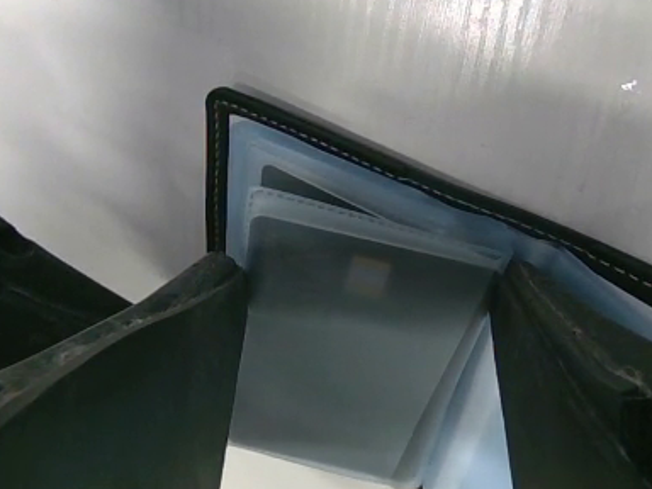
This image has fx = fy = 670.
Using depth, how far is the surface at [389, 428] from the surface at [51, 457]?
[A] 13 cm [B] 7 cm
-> A
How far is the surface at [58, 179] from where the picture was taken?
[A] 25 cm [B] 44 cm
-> A
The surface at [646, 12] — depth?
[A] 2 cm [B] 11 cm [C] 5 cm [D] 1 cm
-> B
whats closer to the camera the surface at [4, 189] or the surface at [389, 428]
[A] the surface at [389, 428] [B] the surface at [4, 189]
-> A
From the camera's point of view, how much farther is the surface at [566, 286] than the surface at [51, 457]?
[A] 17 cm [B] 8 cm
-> B
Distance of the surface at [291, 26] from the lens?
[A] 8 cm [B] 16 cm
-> B
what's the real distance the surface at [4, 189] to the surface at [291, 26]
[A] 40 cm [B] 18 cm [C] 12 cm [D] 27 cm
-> B
